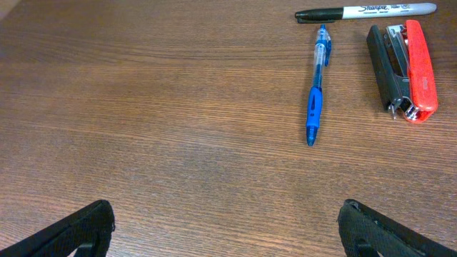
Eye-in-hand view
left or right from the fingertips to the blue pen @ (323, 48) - right
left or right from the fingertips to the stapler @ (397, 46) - right
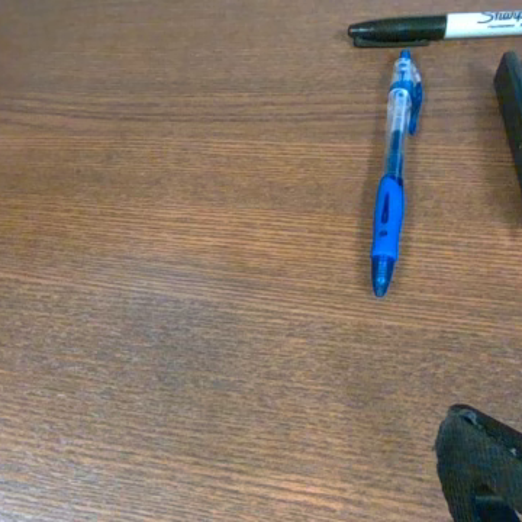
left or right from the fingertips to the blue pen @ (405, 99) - right
